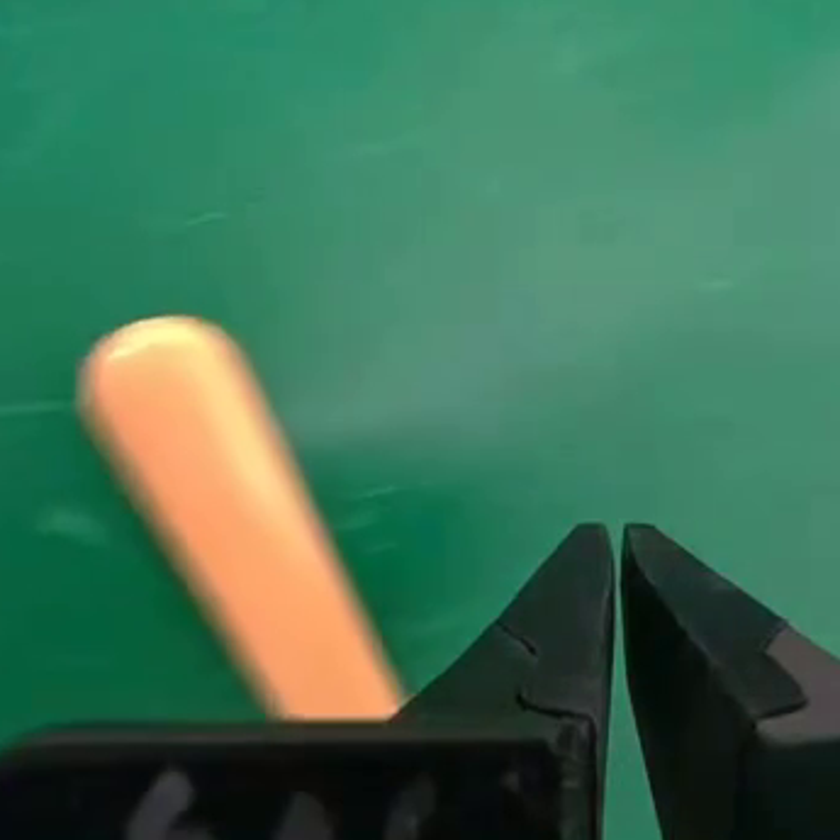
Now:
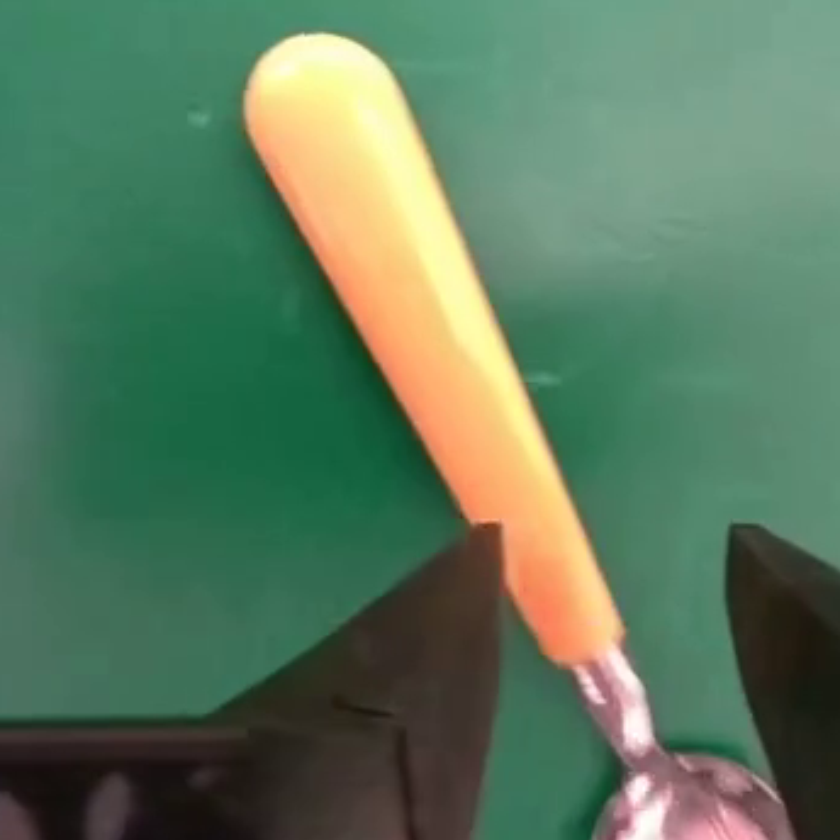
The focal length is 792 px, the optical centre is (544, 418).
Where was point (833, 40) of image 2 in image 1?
[485, 292]
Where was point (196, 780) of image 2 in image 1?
on the gripper
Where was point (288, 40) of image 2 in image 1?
moved
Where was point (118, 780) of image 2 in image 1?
on the gripper
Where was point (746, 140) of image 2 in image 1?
[424, 392]
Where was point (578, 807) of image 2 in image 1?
out of view
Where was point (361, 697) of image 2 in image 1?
on the gripper
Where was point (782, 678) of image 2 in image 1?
on the gripper
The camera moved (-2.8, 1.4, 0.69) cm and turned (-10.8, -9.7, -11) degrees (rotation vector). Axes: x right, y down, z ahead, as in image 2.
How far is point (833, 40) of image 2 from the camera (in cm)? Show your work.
Match in image 1: (485, 292)
Lens distortion: small
With the camera's turn undone = (485, 292) rotated by (10.8, 9.7, 11) degrees = (661, 136)
Shift in x = 661 − 833 = -172 px
Pixels from centre = 661 − 544 = 117 px
Depth = (focal length × move right − pixels from centre × move ahead) ÷ shift = (792 × (-2.8) − 117 × 0.69) ÷ (-172) = (-2217.6 − 80.73) ÷ (-172) = -2298.33 ÷ (-172) = 13.4 cm
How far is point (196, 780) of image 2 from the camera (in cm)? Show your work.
Match in image 1: it moves with the camera, so can't triangulate
Depth by eye ≈ 3.5 cm
